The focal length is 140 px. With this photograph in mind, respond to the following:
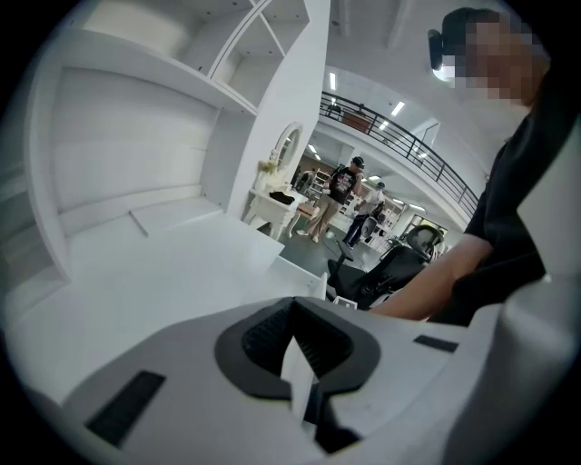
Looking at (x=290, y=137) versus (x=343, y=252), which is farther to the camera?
(x=290, y=137)

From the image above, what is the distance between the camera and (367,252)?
371.2 centimetres

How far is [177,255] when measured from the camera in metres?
0.356

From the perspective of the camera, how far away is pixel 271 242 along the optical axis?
0.656m

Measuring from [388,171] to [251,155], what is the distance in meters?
4.570

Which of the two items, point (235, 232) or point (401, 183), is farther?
point (401, 183)

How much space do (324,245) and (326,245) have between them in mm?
70

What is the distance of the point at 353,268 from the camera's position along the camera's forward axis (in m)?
1.353

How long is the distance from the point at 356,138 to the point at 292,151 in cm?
268.5

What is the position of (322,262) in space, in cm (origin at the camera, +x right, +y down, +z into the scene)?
(53.6, 51.0, 224.1)

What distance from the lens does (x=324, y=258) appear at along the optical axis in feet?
7.825

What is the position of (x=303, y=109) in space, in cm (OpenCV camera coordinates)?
(14.6, -141.7, 125.3)

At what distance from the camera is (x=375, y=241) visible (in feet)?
14.070

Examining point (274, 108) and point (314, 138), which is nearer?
point (274, 108)

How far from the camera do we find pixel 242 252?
51.4cm

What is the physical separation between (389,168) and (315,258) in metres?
3.360

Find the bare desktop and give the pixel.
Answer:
(155, 264)

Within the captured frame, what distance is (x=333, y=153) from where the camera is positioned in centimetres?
420.4
